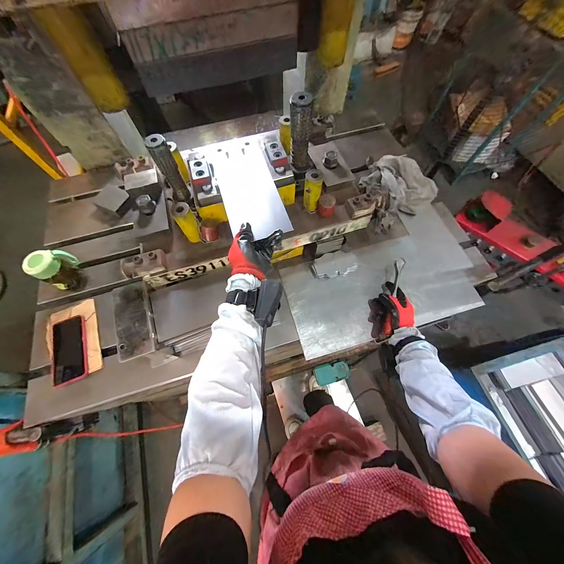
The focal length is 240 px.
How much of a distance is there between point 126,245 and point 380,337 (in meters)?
0.782

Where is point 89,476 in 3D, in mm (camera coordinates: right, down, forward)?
(-824, 833, 1016)

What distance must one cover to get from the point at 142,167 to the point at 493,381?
1.734 m

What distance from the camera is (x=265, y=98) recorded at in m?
1.991

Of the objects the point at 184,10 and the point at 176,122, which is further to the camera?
the point at 176,122

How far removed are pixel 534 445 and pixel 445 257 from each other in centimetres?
113.0

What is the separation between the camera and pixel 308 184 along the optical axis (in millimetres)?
534

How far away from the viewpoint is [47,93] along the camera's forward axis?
2.173ft

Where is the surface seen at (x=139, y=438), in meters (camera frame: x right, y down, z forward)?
(-0.775, 0.848, 1.285)

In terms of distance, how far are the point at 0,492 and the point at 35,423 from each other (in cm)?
37.5

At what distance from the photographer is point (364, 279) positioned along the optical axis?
663 mm

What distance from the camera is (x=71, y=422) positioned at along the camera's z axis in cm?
60.1

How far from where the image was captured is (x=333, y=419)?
710mm

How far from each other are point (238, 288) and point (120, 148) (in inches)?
32.86

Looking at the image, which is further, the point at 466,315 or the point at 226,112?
the point at 226,112

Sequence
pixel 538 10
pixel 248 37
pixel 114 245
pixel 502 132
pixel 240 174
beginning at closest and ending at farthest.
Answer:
pixel 248 37 < pixel 240 174 < pixel 114 245 < pixel 538 10 < pixel 502 132

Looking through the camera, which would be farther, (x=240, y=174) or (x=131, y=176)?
(x=131, y=176)

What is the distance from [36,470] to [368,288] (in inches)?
47.96

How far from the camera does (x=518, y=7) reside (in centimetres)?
145.0

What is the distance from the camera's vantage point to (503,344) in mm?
1461

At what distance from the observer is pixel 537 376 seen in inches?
44.69

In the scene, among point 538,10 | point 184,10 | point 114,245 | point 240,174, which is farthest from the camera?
point 538,10

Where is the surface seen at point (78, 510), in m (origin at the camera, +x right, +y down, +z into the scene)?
(-0.798, 0.894, 0.928)
